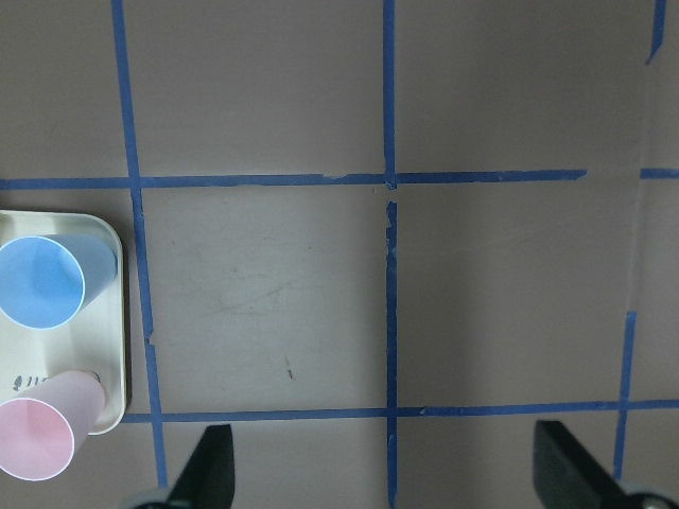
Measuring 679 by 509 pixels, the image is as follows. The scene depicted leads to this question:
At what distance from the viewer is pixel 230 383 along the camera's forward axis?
0.50 meters

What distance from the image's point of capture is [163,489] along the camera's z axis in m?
0.52

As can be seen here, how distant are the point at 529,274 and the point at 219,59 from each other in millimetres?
356

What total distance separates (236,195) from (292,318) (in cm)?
13.2

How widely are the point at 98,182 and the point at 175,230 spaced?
83mm

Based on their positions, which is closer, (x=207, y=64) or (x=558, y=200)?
(x=207, y=64)

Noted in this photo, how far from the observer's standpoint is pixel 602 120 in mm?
458

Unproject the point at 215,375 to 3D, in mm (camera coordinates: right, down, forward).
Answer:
(-128, 121, 498)

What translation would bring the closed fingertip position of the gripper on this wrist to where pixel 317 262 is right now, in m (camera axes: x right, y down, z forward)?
(-0.036, -0.052, 0.318)

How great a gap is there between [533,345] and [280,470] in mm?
293

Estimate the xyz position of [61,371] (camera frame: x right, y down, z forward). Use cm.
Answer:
(-28.1, 11.5, 49.1)

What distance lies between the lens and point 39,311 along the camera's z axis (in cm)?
41.8

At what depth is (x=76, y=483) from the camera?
1.700 ft

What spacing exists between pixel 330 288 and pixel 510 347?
0.19 meters

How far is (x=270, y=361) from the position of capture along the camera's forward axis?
0.50 metres

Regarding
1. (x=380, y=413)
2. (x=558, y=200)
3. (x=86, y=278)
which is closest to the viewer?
(x=86, y=278)

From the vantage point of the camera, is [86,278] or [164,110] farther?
[164,110]

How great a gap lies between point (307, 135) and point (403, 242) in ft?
0.45

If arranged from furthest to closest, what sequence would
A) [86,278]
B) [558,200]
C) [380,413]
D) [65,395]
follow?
[380,413] → [558,200] → [65,395] → [86,278]

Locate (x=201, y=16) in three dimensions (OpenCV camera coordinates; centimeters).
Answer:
(-12.5, -21.2, 43.5)

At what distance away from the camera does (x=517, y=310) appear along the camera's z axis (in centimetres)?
49.1

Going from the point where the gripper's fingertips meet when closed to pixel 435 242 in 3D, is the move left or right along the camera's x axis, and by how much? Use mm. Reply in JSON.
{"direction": "right", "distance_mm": 78}

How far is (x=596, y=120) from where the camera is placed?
458 millimetres

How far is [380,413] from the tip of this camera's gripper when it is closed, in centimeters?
36.5

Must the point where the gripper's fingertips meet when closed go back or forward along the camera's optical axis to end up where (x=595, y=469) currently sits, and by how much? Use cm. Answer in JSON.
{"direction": "back", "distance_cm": 4.3}

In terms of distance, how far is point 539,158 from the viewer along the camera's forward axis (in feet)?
1.52
